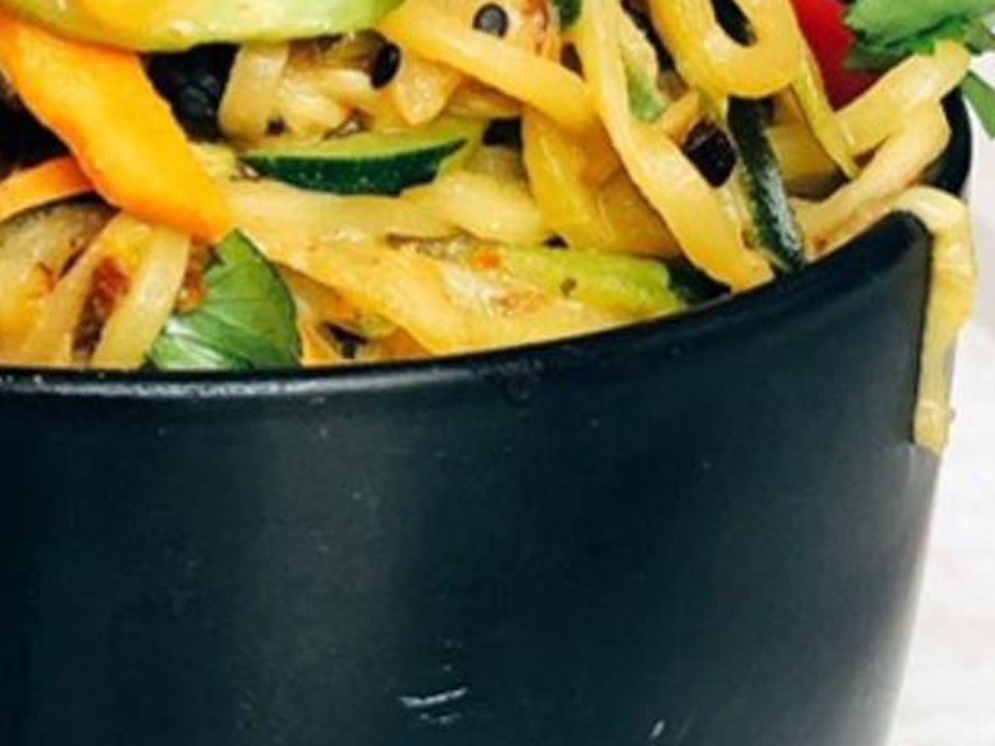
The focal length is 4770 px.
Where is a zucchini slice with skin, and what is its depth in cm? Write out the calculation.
Location: (368, 158)
Edges: (245, 165), (483, 134)
Apparent size = sqrt((483 - 245)**2 + (165 - 134)**2) = 240 px
Actual size ~ 1.7 cm
Distance = focal length * actual size / apparent size = 4770 * 1.7 / 240 = 33.8 cm
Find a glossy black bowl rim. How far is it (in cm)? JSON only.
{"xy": [136, 384], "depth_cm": 32.2}
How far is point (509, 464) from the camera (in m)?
0.328
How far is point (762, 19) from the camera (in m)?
0.356
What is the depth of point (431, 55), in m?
0.346
